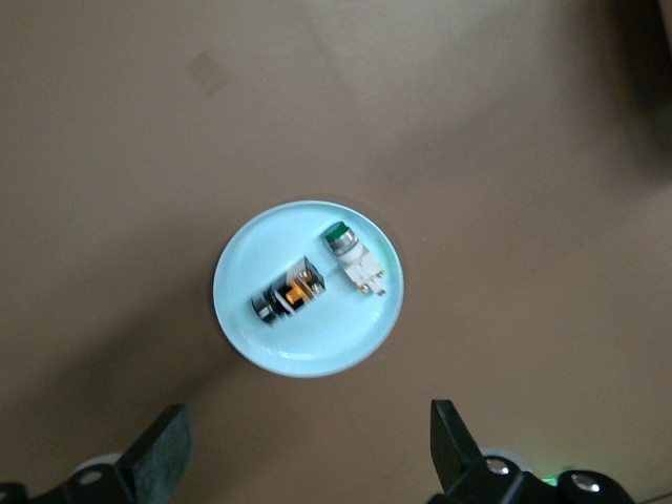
Depth-wise, along the approach, the component at pixel x=360, y=265 lies in front of the fingers by 21.8 cm.
With the gripper as reference, the component at pixel x=360, y=265 sits to the right.
The left/right displacement of the blue plate at pixel x=341, y=326 relative to the tool tip is 1.2 cm to the right.
Measured in the wrist cam image, the component at pixel x=360, y=265's vertical distance from the end effector's aim line is 3.5 cm up.
